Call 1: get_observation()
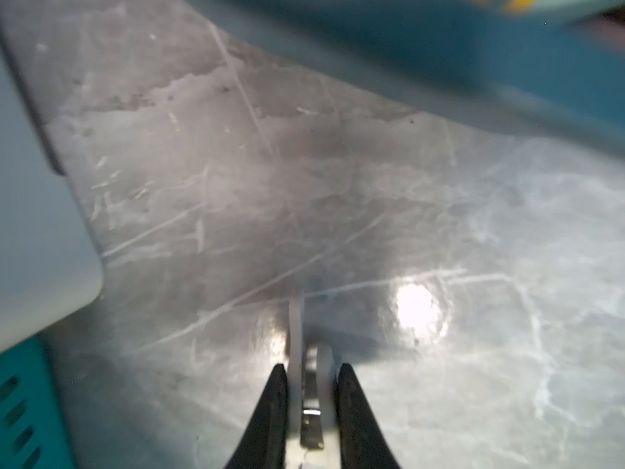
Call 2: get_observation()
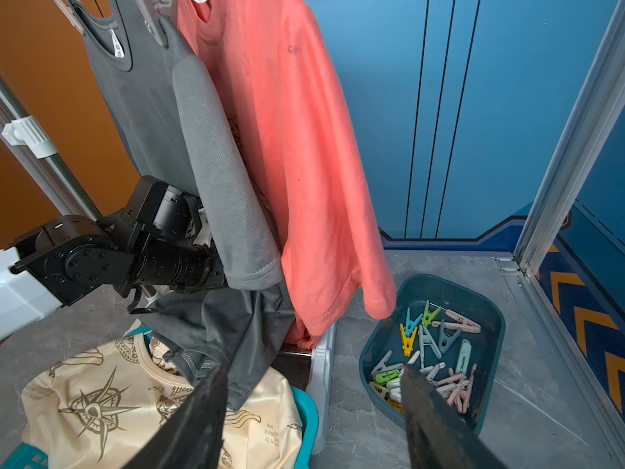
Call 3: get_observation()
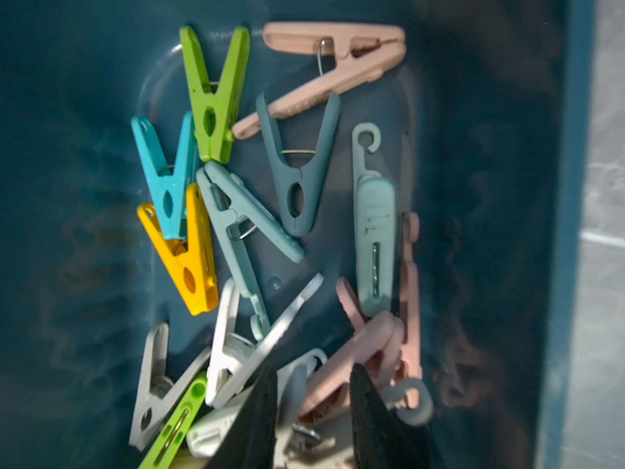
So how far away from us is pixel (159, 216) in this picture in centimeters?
About 12.2 cm
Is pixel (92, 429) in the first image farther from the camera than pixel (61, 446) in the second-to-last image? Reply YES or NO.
NO
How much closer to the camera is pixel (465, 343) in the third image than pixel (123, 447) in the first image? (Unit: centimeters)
3.6 cm
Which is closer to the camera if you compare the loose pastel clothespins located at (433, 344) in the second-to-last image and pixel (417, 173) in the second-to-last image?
The loose pastel clothespins located at (433, 344) in the second-to-last image
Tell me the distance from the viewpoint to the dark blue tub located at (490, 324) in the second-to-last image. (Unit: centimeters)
About 45.3 cm
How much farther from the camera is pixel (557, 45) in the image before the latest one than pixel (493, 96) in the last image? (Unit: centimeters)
32.0 cm
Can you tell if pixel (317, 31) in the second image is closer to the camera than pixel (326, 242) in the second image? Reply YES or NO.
YES
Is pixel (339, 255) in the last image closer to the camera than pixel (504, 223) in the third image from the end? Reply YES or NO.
NO
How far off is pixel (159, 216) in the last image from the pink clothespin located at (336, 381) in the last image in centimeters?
About 10.2 cm
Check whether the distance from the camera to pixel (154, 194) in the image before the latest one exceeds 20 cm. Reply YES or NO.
YES
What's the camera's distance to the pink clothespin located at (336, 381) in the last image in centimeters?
About 10.4 cm
